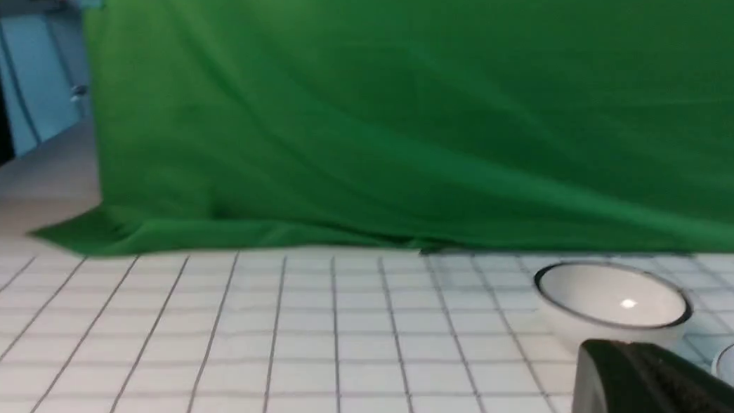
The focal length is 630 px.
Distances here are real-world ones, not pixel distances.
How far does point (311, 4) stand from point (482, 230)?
28.9 cm

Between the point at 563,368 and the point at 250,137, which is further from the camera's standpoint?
the point at 250,137

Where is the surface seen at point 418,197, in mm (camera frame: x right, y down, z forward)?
(55, -9, 666)

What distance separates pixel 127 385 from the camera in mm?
443

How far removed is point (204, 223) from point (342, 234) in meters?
0.143

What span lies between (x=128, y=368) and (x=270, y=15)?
1.127 feet

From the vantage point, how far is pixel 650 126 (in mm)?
663

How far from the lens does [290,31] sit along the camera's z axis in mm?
618

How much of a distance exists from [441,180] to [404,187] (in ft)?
0.128

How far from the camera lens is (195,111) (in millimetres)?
636

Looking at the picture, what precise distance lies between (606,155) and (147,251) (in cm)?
48.8

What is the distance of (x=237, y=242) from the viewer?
0.663m

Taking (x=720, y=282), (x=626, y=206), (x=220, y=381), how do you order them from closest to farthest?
(x=220, y=381), (x=720, y=282), (x=626, y=206)

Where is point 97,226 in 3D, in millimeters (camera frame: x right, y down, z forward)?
(-282, 21, 677)

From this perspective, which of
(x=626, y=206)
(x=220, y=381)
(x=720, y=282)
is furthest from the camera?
(x=626, y=206)

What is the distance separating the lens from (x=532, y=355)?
19.41 inches

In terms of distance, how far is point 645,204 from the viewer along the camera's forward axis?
689 millimetres

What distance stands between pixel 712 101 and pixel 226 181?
20.19 inches

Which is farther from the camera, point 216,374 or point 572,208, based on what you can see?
point 572,208

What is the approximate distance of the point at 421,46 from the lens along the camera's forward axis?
0.628 m

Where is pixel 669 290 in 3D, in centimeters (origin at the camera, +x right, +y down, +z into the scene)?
(23.4, 6.5, 48.4)

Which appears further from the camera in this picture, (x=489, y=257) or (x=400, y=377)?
(x=489, y=257)

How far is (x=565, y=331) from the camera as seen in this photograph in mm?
448
